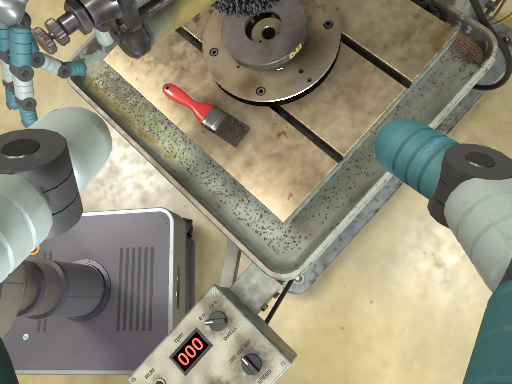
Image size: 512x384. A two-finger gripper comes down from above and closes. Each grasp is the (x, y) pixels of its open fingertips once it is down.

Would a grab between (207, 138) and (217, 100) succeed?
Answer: Yes

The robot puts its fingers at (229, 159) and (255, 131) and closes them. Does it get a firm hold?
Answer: No

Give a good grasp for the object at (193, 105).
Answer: [[203, 132], [221, 104]]

